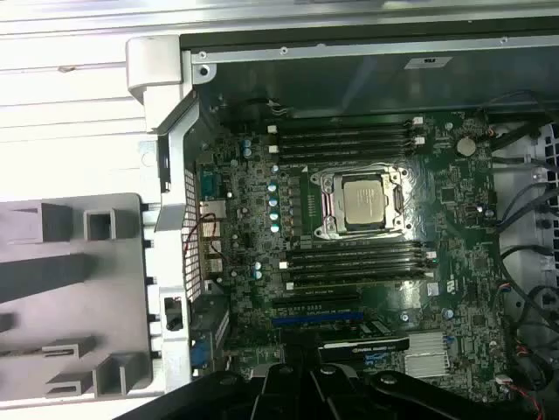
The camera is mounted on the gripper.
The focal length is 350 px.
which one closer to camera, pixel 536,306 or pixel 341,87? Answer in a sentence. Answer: When pixel 536,306 and pixel 341,87 are compared by distance to the camera, the closer is pixel 341,87.
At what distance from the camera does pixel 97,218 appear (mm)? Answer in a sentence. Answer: Seen from the camera, pixel 97,218 lies at a depth of 338 mm.
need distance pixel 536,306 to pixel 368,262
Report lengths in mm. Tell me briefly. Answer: Going straight from pixel 536,306 to pixel 368,262 covers 177 mm.
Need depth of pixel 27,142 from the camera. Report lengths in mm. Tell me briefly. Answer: Pixel 27,142 appears at a camera distance of 374 mm.
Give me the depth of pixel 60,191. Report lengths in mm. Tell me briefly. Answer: The camera's distance to pixel 60,191 comes out to 372 mm.
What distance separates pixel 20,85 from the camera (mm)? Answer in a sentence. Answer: From where the picture was taken, pixel 20,85 is about 376 mm away.
